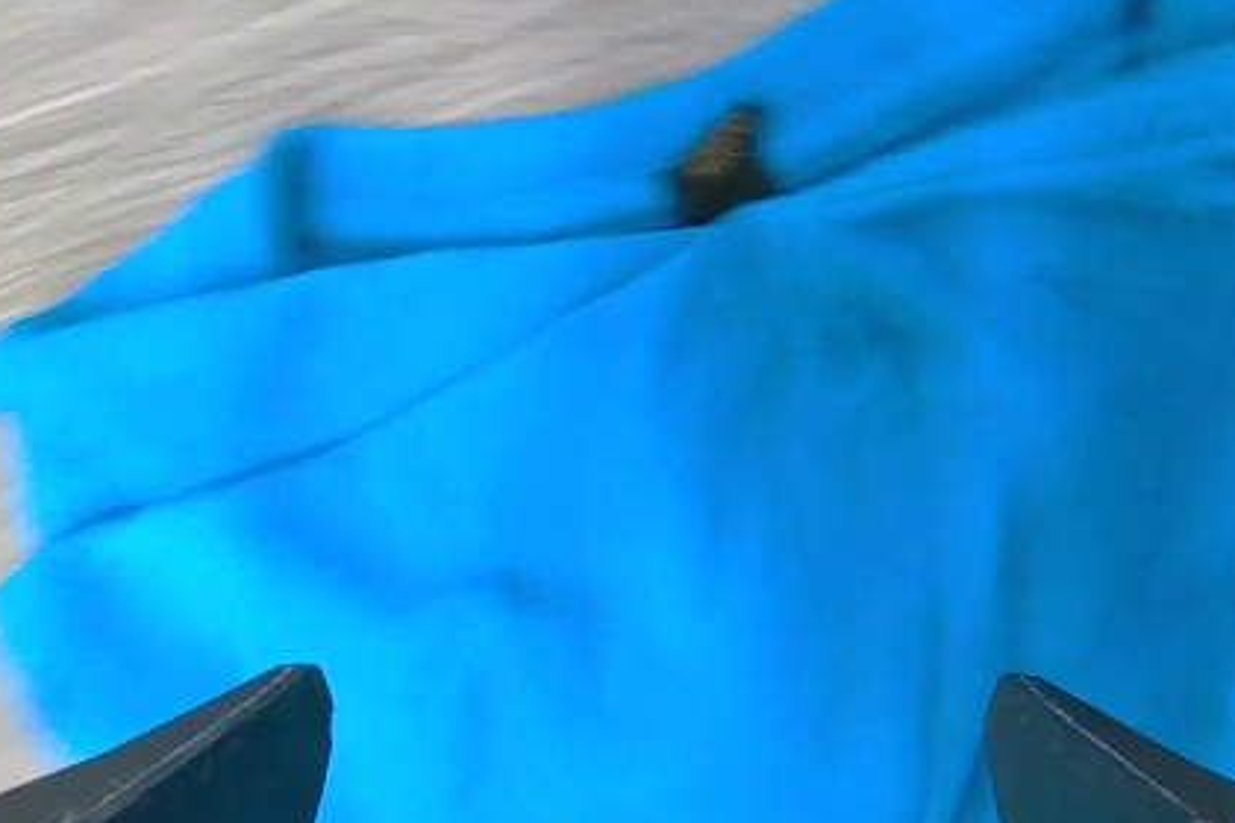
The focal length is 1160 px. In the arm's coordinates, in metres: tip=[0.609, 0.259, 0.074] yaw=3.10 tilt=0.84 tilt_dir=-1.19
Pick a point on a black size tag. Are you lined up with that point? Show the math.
Black size tag: pixel (721, 177)
Where the gripper would land if it went straight down: (763, 632)
Offset right in the image ≈ -0.008 m
Offset up in the image ≈ 0.073 m
Image right, in the arm's axes = (cos(yaw), sin(yaw)) = (cos(3.10), sin(3.10)) = (-0.999, 0.042)
Image up, in the arm's axes = (-sin(yaw), cos(yaw)) = (-0.042, -0.999)
Move = offset right × image right + offset up × image up = -0.008 × (-0.999, 0.042) + 0.073 × (-0.042, -0.999) = (0.005, -0.073) m
New position = tip + move = (0.609, 0.259) + (0.005, -0.073) = (0.614, 0.186) m
Distance to move = √(0.005² + (-0.073)²) = 0.073 m
Lined up (within 0.02 m)? 0.073 ≥ 0.02, so no
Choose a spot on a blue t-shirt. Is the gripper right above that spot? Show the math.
Blue t-shirt: pixel (663, 530)
Where the gripper would land if it went straight down: (763, 632)
Offset right in the image ≈ -0.018 m
Offset up in the image ≈ 0.016 m
Image right, in the arm's axes = (cos(yaw), sin(yaw)) = (cos(3.10), sin(3.10)) = (-0.999, 0.042)
Image up, in the arm's axes = (-sin(yaw), cos(yaw)) = (-0.042, -0.999)
Move = offset right × image right + offset up × image up = -0.018 × (-0.999, 0.042) + 0.016 × (-0.042, -0.999) = (0.017, -0.017) m
New position = tip + move = (0.609, 0.259) + (0.017, -0.017) = (0.626, 0.242) m
Distance to move = √(0.017² + (-0.017)²) = 0.024 m
Lined up (within 0.02 m)? 0.024 ≥ 0.02, so no
